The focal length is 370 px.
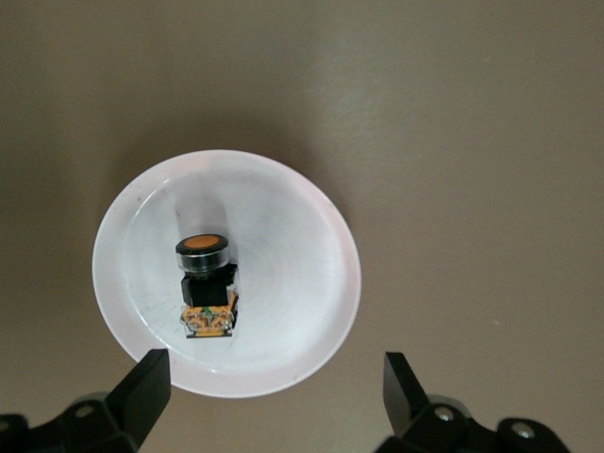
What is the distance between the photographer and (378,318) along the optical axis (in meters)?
0.282

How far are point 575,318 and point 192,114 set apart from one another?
32.5 centimetres

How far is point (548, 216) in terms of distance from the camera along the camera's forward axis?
0.859ft

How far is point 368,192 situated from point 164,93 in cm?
15.0

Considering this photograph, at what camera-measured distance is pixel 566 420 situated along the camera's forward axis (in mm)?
310

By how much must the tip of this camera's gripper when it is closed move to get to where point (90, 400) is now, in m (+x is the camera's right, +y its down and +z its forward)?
(-0.055, -0.007, -0.053)

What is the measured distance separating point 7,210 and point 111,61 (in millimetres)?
130

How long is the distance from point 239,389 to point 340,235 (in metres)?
0.141

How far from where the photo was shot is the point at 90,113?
238 mm

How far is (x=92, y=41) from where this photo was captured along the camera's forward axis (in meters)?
0.227

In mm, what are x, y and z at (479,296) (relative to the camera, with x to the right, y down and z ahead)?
(134, 53, 278)

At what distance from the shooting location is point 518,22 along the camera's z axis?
0.748ft

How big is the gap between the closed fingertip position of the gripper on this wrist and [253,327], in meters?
0.119

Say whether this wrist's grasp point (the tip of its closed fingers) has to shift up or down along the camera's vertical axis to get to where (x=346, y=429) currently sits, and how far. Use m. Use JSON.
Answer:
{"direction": "down", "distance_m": 0.112}

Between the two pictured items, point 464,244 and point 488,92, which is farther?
point 464,244

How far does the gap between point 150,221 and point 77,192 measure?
5.4 cm

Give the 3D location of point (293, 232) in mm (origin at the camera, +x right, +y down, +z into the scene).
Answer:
(-7, 3, 258)

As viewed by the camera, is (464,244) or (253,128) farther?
(464,244)

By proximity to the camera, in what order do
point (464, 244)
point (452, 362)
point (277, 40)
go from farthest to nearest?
point (452, 362), point (464, 244), point (277, 40)

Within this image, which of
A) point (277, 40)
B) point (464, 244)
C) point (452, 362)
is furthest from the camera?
point (452, 362)

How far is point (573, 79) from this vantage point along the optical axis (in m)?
0.237

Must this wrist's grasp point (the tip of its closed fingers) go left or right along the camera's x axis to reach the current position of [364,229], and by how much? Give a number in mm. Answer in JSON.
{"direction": "right", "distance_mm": 54}

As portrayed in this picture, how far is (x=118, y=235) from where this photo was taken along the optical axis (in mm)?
252

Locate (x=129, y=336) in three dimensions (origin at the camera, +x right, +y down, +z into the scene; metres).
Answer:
(-0.129, 0.080, 0.268)

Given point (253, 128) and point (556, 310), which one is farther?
point (556, 310)

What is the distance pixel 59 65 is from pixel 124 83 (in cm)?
4.1

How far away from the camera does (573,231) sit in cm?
26.5
